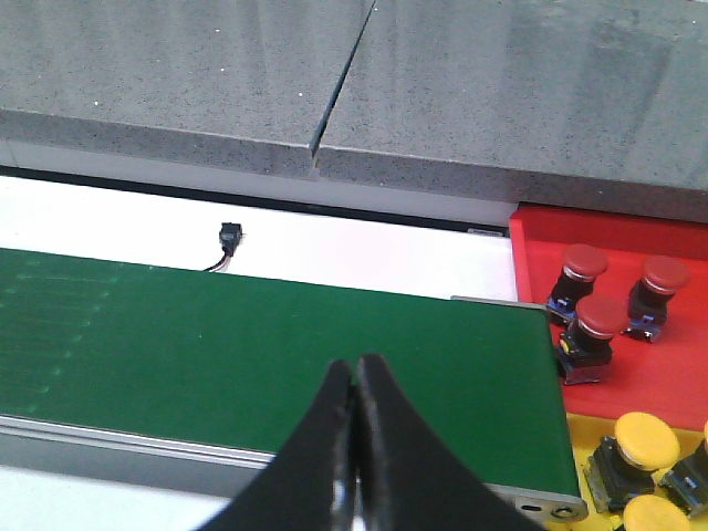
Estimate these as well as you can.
What's the camera depth reading for the point at (229, 306) in centimeters?
=> 42.3
The point at (84, 131) is how far from the camera in centimeters?
=> 59.0
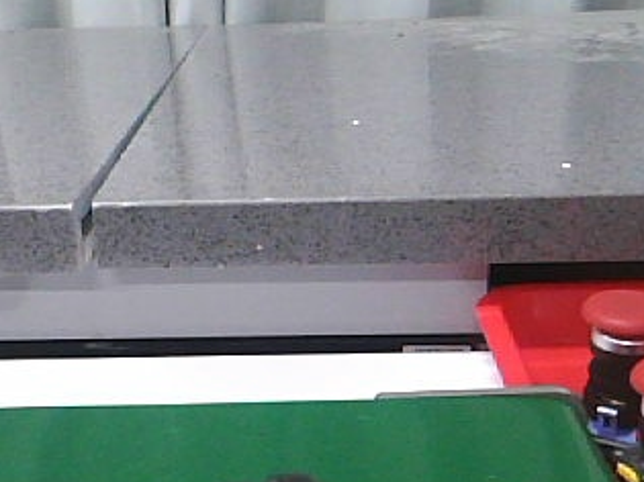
What's the camera depth reading for the point at (266, 442) in centimeters?
=> 35.6
The point at (148, 311) is how far from the camera in centimeters?
=> 56.7
